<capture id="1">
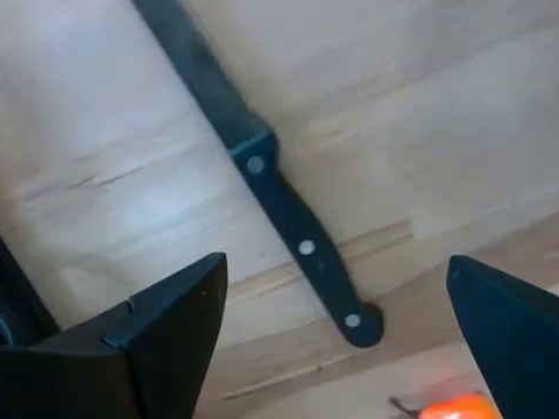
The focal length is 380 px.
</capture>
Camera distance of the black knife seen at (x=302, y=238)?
Depth: 16.0 centimeters.
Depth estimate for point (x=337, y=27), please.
Close to 14.4 centimeters.
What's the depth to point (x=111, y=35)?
It's about 15.1 centimeters away.
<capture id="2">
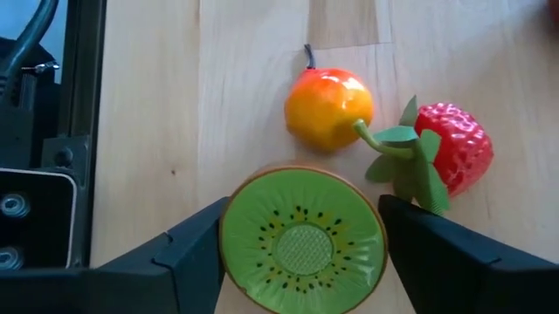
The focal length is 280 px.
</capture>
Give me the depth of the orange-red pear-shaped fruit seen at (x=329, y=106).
That's 9.5 centimeters.
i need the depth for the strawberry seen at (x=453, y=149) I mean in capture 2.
Its depth is about 8.5 centimeters.
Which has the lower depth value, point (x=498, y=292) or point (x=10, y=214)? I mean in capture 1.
Point (x=498, y=292), I think.
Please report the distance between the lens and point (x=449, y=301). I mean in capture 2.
6.9 centimeters from the camera.
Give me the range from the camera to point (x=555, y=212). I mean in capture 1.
About 15.6 centimeters from the camera.
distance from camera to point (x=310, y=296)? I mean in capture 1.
It's about 17.5 centimeters away.
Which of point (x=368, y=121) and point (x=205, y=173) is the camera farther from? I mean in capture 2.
Looks like point (x=205, y=173).
